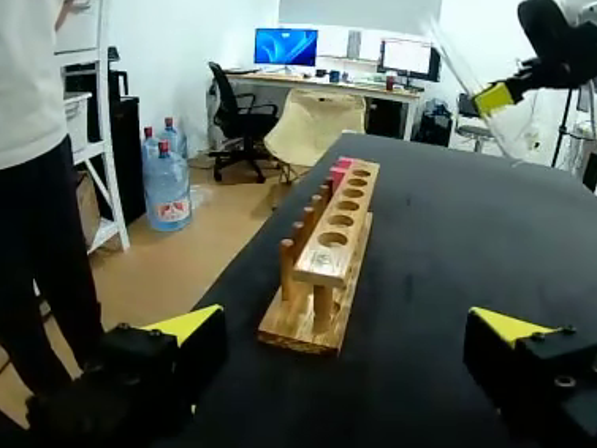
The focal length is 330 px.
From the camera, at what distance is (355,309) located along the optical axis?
1.005 feet

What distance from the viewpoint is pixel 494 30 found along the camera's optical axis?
2.213 m

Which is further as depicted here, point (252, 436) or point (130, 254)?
point (130, 254)

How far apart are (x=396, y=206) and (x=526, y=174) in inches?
18.74

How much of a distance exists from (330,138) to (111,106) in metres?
1.290

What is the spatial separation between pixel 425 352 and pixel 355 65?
298.7 cm

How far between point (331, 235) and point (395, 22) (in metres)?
2.991

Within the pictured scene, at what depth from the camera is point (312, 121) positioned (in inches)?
78.74

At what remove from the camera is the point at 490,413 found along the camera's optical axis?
19.2cm

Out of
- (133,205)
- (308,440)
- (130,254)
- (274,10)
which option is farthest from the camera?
(274,10)

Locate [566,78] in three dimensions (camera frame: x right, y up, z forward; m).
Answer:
(0.279, 0.150, 0.242)

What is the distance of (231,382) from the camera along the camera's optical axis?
0.753ft

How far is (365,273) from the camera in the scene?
0.356m

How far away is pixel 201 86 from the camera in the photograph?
8.530 ft

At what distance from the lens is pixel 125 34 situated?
168.0cm

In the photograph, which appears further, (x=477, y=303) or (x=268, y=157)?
(x=268, y=157)

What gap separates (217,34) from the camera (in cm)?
250.0

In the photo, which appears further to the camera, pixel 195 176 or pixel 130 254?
pixel 195 176

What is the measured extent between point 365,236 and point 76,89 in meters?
1.718

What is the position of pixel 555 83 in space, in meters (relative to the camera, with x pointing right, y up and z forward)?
(0.270, 0.146, 0.253)

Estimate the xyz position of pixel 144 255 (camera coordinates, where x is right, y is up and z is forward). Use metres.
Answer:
(-0.789, -0.174, 1.579)

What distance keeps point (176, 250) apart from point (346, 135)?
44.52 inches

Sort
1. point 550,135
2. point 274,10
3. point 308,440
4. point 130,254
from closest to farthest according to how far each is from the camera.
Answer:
point 308,440 < point 130,254 < point 550,135 < point 274,10
